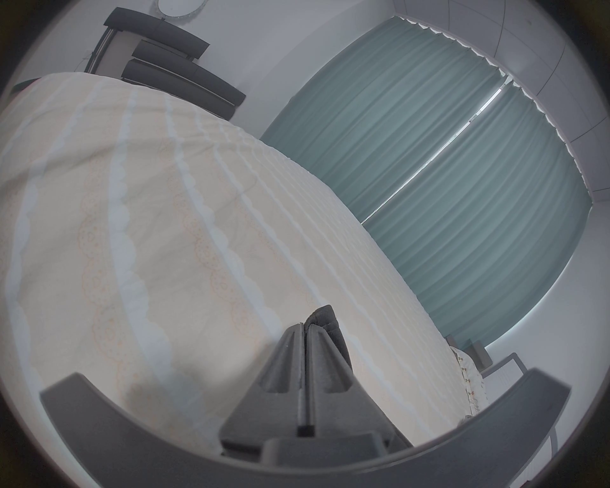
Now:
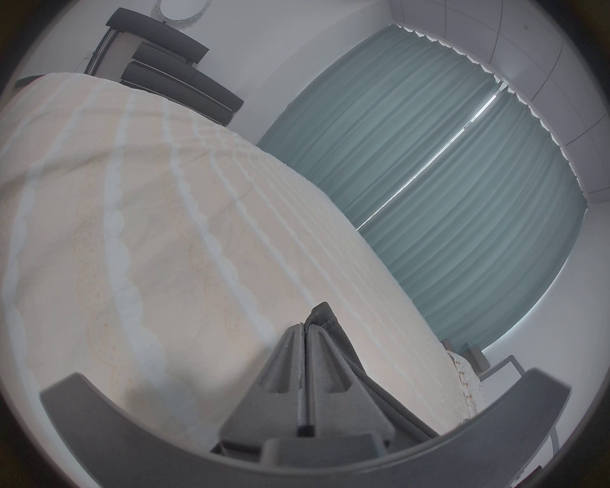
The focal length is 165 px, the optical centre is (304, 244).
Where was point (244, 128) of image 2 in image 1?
[246, 123]
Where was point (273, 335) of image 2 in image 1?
[280, 328]
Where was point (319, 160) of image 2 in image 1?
[323, 154]
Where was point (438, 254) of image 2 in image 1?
[443, 249]
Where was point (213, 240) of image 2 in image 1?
[219, 233]
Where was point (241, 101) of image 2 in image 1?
[243, 95]
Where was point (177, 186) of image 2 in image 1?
[181, 180]
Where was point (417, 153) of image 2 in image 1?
[422, 147]
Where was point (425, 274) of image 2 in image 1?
[429, 269]
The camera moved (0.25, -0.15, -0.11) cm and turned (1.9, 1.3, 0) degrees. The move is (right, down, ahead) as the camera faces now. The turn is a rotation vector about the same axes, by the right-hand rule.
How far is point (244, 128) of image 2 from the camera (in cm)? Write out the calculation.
Match in image 1: (246, 123)
Lens distortion: too large to triangulate
Estimated depth ≈ 160.3 cm
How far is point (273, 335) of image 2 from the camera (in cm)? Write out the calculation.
Match in image 1: (280, 328)
Lens distortion: too large to triangulate
Estimated depth ≈ 12.0 cm
